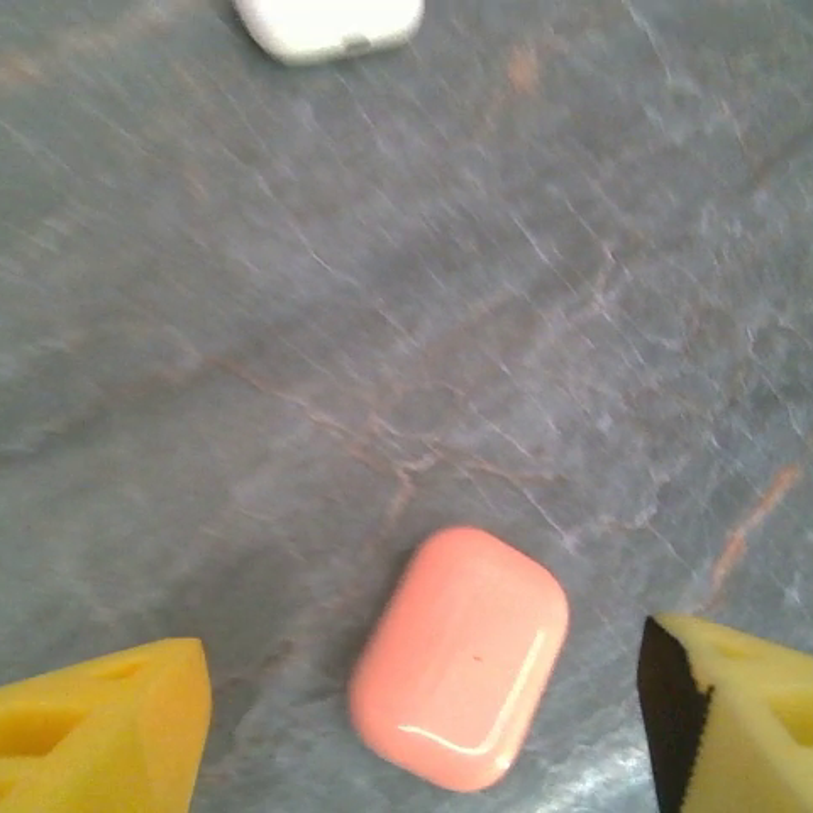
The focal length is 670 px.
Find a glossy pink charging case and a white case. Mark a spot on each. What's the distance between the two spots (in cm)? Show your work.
Glossy pink charging case: at (461, 681), depth: about 16.0 cm
White case: at (331, 26), depth: about 20.4 cm
Gap across the image: about 18.7 cm
Depth gap = 20.4 - 16.0 = 4.4 cm
Distance = sqrt(gap across the image^2 + depth gap^2) = sqrt(18.7^2 + 4.4^2) = 19.2 cm
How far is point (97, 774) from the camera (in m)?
0.062
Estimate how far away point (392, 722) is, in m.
0.155
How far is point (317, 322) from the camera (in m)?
0.195
